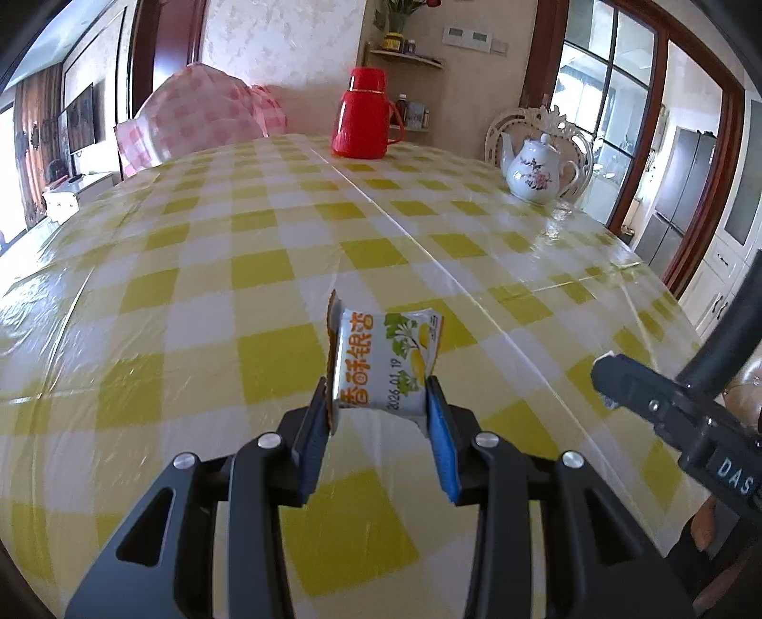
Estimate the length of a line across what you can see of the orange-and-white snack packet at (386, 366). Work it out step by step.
Physical size ≈ 4.1 cm
Opposite edges: (330, 364), (433, 368)
Size in pixels = √((433 − 330)² + (368 − 364)²) = 103 px
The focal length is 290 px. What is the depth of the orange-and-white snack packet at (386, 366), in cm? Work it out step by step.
Depth = focal length × physical size ÷ size in pixels = 290 × 4.1 ÷ 103 = 11.5 cm
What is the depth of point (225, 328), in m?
0.192
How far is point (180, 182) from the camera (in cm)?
43.4
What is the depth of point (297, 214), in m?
0.350
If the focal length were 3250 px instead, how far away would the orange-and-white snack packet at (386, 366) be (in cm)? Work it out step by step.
Depth = focal length × physical size ÷ size in pixels = 3250 × 4.1 ÷ 103 = 129.4 cm
